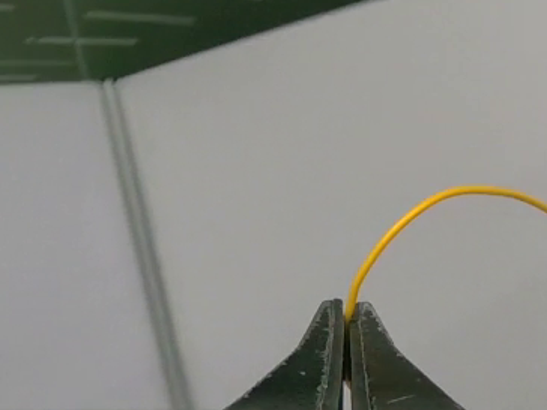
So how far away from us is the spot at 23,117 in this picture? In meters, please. 0.949 m.
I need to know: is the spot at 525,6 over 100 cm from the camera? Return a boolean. False
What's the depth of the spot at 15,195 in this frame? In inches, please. 36.3 in.
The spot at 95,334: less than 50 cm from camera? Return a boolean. False
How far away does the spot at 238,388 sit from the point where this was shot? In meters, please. 0.973 m.
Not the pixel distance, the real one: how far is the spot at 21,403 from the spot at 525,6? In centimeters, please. 85.4 cm.
